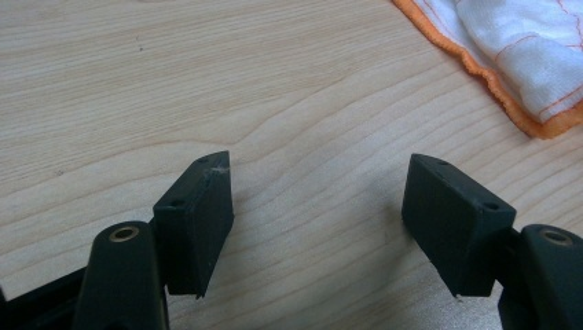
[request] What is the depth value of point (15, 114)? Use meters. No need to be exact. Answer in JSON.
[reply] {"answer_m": 0.13}
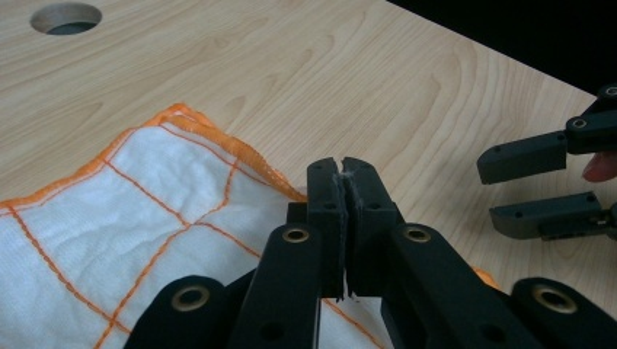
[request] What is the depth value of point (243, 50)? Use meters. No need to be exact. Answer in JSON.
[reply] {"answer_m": 0.26}
